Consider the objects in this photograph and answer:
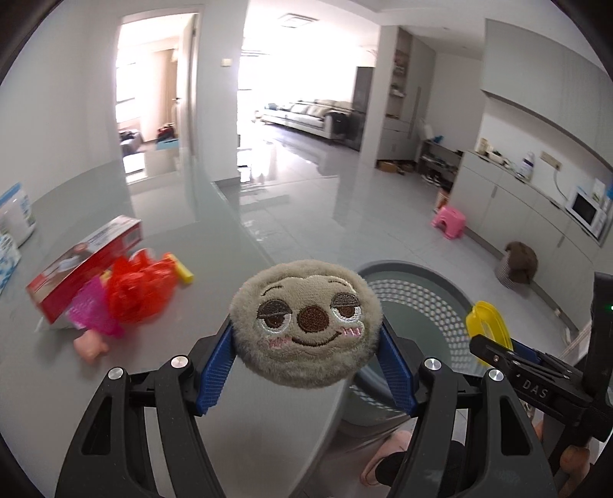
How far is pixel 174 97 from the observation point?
3897 mm

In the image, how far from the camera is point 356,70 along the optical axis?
3.303 m

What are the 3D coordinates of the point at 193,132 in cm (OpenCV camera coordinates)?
(-110.3, -120.6, 187.1)

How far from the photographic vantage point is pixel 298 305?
0.101 metres

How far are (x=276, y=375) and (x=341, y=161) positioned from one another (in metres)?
3.683

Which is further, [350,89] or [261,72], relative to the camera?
[261,72]

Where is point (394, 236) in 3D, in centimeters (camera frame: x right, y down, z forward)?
(72.6, -16.5, 184.4)

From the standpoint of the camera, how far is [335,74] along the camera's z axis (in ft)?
12.685

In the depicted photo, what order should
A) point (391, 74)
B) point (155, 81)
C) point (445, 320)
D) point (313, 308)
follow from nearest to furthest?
point (313, 308) → point (445, 320) → point (391, 74) → point (155, 81)

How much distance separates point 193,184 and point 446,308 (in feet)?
2.079

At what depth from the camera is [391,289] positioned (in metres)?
0.422

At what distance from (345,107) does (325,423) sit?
198.22 inches

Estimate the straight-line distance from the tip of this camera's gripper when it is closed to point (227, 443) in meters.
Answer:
0.142

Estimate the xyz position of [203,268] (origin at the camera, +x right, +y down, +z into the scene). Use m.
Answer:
(-0.144, 0.017, 0.307)

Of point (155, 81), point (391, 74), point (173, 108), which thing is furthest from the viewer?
point (155, 81)

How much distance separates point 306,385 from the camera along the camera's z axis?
0.291 ft

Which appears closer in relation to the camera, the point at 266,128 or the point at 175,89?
the point at 175,89

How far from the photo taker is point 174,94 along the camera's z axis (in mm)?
3859

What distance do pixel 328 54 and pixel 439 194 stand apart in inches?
161.36

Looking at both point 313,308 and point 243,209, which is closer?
point 313,308

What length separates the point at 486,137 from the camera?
167.0 cm

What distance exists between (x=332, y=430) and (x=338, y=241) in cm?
157.3

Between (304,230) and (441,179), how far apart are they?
277.6 centimetres

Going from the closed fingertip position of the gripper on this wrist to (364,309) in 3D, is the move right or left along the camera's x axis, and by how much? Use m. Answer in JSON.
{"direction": "right", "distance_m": 0.027}

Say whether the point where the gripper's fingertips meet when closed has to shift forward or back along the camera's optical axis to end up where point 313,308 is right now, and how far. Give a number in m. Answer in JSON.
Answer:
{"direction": "back", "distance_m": 0.030}

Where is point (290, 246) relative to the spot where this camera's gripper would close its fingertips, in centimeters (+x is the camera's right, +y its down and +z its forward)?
(-11.3, -10.3, 147.6)

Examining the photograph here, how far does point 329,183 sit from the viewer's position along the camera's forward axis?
2.600 m
